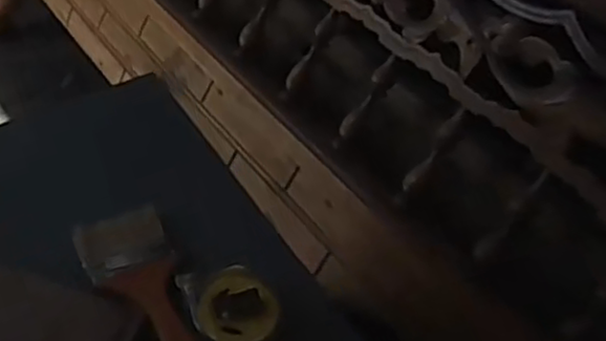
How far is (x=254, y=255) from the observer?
54.7 cm

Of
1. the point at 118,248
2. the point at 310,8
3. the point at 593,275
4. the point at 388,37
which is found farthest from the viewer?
the point at 310,8

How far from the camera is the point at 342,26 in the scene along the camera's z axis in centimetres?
98.1

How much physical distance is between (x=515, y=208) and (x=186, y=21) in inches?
21.67

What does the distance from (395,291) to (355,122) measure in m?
0.204

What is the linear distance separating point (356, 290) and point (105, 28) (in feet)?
2.105

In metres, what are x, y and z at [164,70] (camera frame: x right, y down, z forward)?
(-0.212, -0.152, 1.105)

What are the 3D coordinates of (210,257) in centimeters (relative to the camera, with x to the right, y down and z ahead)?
(-6.9, 6.5, 54.8)

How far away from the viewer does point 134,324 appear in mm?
495

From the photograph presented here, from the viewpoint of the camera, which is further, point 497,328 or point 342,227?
point 342,227

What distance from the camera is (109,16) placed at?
1.199 metres

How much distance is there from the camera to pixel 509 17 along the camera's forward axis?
2.574ft

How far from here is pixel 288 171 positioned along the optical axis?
0.946 metres

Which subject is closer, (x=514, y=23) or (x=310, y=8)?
(x=514, y=23)

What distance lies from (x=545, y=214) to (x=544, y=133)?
0.078m

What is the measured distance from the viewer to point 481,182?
88.4 cm

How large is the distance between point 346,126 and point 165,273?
0.416 metres

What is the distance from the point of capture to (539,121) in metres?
0.755

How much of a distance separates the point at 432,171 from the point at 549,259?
0.515 ft

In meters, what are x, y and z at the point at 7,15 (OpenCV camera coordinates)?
(-0.618, -0.325, 1.477)

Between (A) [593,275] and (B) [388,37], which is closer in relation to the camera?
(A) [593,275]

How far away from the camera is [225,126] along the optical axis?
1014mm

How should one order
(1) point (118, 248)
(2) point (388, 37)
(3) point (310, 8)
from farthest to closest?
(3) point (310, 8) → (2) point (388, 37) → (1) point (118, 248)
